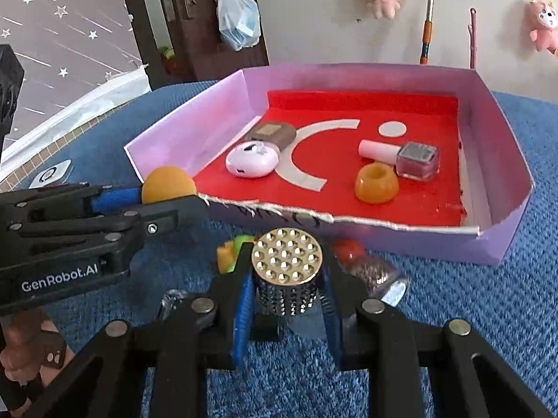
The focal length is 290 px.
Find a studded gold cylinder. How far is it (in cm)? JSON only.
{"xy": [286, 258], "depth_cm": 10.1}
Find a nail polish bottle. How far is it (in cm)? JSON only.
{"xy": [415, 160], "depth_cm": 22.8}
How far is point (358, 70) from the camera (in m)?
0.328
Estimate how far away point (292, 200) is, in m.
0.247
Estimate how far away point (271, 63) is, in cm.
155.5
